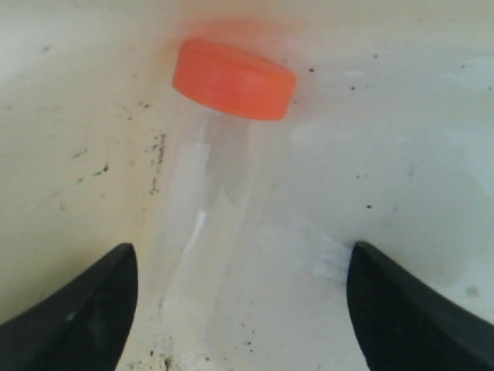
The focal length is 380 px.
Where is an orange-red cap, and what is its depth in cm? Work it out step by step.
Pixel: (234, 79)
Opposite edges: (176, 64), (292, 97)
Span in the image = sqrt((292 - 176)^2 + (97 - 64)^2) = 121 px
Actual span ≈ 3.3 cm
Distance from the camera = focal length * actual span / span in the image = 380 * 3.3 / 121 = 10.4 cm
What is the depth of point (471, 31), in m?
0.097
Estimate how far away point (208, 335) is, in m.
0.148
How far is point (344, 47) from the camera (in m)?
0.108
